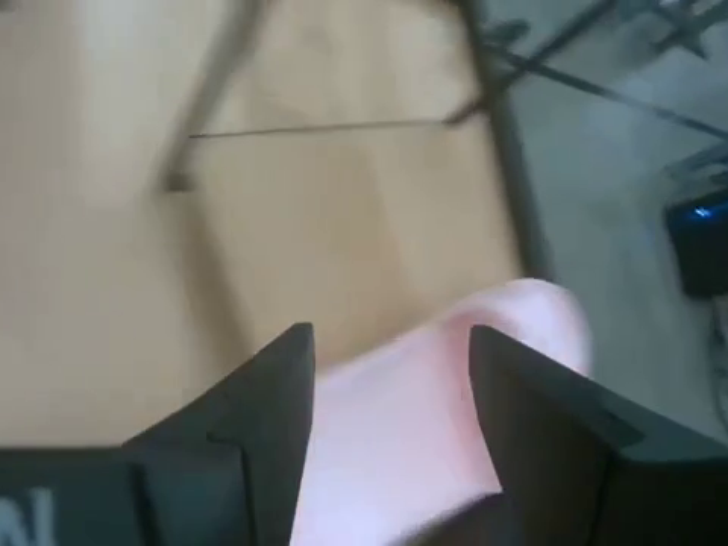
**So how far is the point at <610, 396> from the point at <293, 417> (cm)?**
They're about 4.9 centimetres apart.

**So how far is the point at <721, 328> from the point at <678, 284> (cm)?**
They're about 37.0 centimetres apart.

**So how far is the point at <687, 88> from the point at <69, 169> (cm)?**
They're about 365.1 centimetres apart.

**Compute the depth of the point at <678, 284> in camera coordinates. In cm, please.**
Looks like 232.4 centimetres.

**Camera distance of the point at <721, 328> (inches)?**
Around 96.0 inches.

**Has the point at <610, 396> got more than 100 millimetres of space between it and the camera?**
No

